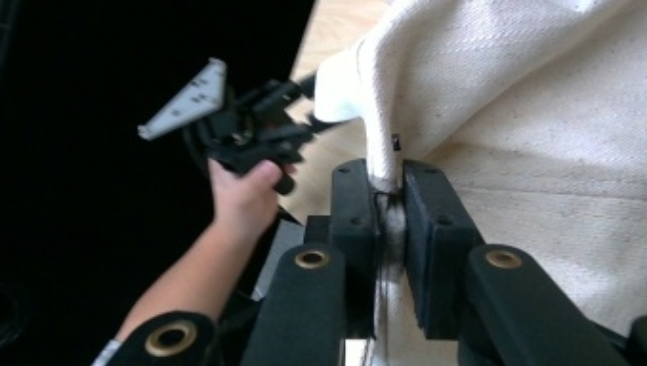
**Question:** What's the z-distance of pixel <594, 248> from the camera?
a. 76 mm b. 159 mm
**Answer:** b

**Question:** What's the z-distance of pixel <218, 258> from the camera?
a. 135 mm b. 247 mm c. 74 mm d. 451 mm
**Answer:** d

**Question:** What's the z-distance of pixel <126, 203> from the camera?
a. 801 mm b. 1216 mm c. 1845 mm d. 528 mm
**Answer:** b

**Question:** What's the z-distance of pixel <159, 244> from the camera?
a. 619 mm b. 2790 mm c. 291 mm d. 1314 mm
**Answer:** d

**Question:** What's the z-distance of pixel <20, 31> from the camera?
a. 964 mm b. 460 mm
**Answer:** a

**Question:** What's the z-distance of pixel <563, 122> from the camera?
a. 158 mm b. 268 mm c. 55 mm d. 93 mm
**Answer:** a

